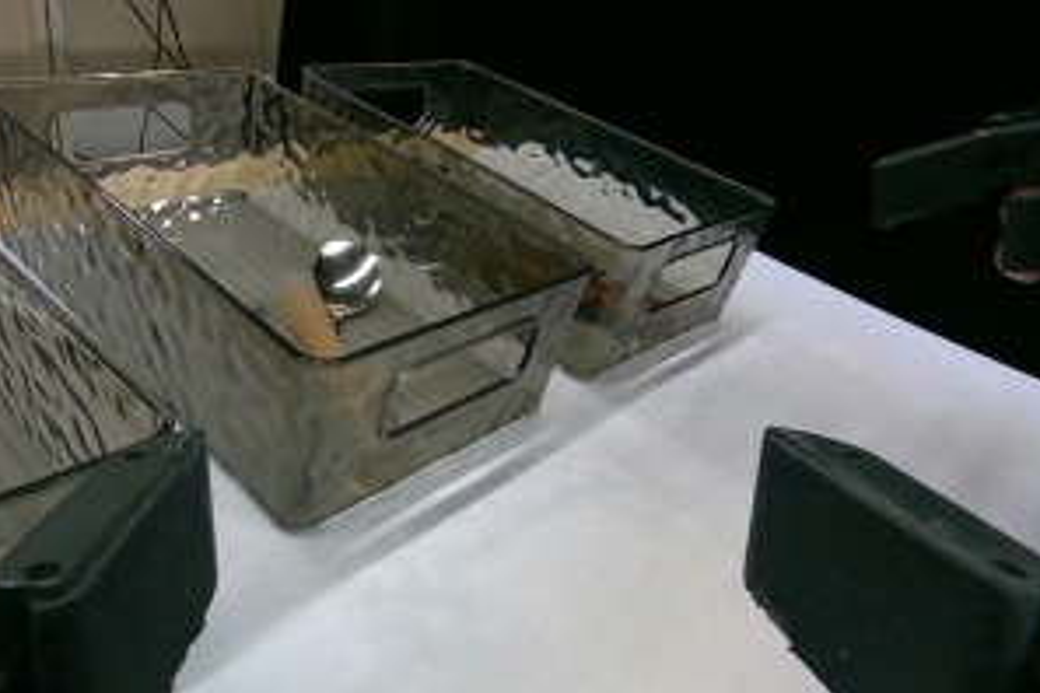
Would you mind estimating how wide the spoon is?
A: 11 mm
B: 31 mm
C: 18 mm
B

What's the depth to the spoon?
A: 143 mm
B: 375 mm
C: 232 mm
D: 607 mm
B

